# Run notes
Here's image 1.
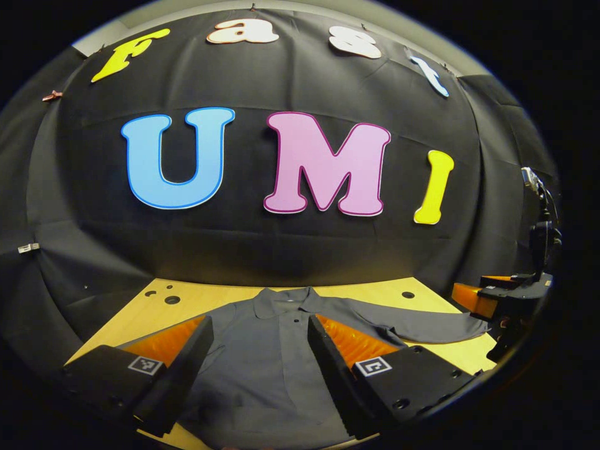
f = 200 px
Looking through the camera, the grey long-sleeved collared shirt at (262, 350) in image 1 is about 395 millimetres away.
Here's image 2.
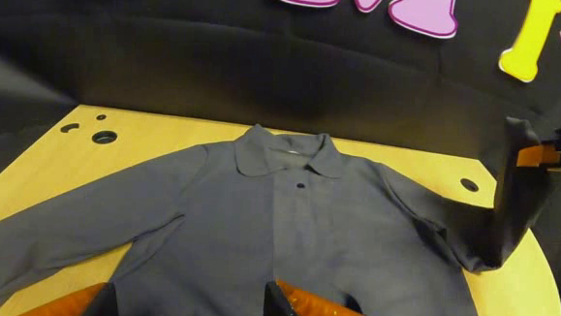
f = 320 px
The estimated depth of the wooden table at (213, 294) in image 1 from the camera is 615 millimetres.
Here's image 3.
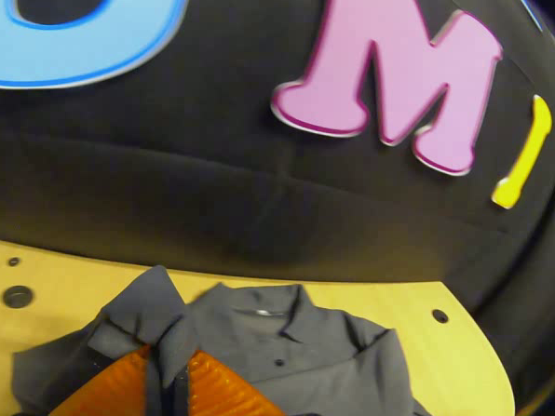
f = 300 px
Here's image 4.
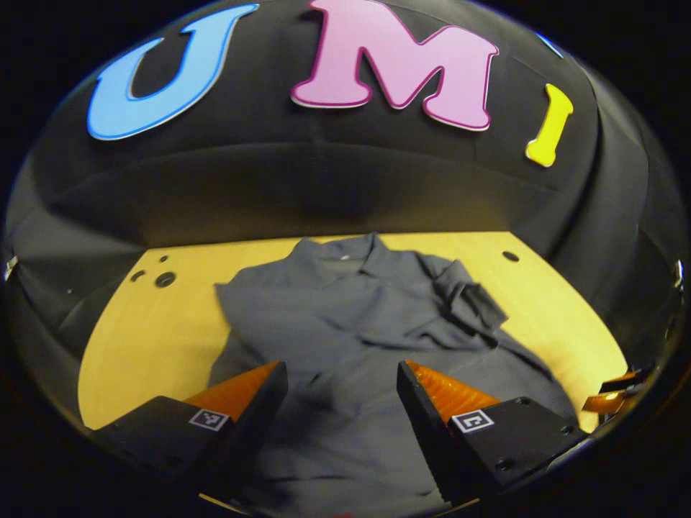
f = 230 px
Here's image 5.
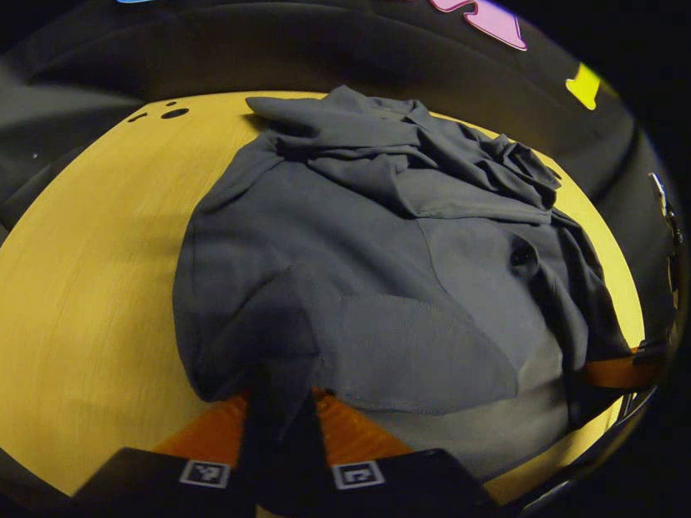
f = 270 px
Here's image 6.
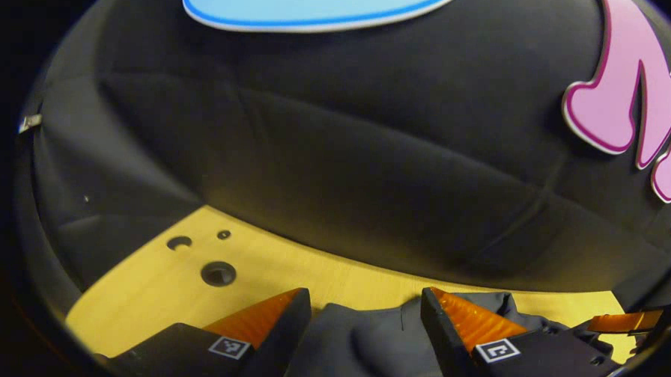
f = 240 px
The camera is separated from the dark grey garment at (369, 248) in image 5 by 197 millimetres.
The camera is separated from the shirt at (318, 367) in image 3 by 409 millimetres.
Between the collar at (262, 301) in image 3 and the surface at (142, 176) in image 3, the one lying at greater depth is the collar at (262, 301) in image 3.
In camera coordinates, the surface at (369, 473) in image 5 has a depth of 53 millimetres.
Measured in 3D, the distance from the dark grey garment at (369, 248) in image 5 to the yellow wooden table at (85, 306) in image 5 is 229 millimetres.
